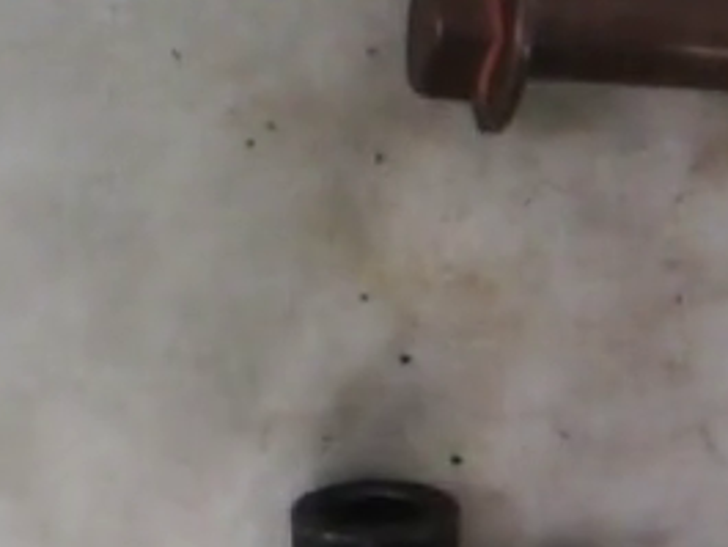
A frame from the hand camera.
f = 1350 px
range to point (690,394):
15 cm.
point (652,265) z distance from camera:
14 cm.
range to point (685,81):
13 cm.
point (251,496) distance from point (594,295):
4 cm.
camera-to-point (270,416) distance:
15 cm.
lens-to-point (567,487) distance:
15 cm.
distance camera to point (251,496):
15 cm.
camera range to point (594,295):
14 cm.
